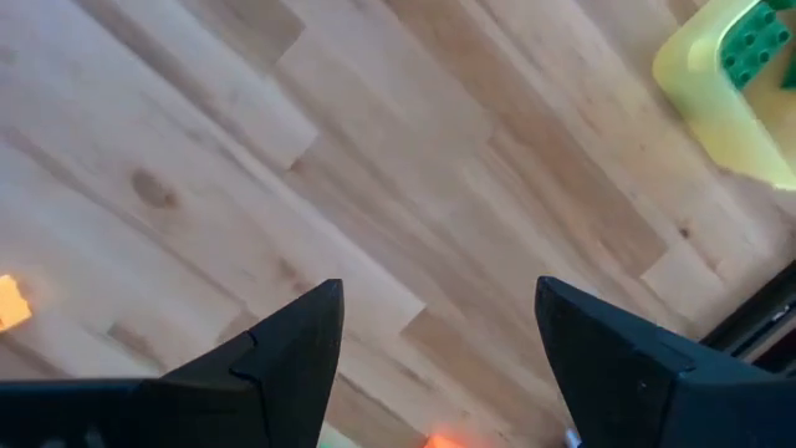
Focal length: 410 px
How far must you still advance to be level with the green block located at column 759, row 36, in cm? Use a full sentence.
Counting only the direction the gripper points, the green block located at column 759, row 36 is ahead of the jaw tips by 18.8 centimeters.
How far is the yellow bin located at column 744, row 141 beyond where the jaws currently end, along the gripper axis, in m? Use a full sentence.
Ignoring sideways offset, the yellow bin located at column 744, row 141 is ahead of the fingertips along the tool axis by 0.155 meters.
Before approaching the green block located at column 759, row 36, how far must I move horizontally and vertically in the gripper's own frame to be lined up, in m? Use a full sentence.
To line the gripper up with the green block located at column 759, row 36 in its own frame, it should move 0.216 meters to the right and 0.078 meters up.
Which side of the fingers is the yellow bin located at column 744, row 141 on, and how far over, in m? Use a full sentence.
The arm's lateral step to align the jaws with the yellow bin located at column 744, row 141 is 0.199 meters to the right.
